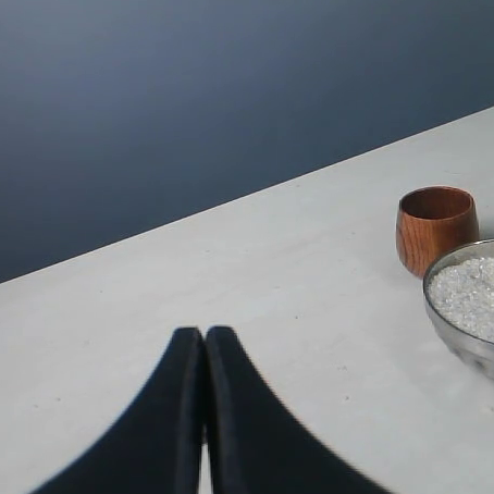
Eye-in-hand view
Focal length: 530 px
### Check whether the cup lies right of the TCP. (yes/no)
yes

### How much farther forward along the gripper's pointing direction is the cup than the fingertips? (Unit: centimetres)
37.4 centimeters or so.

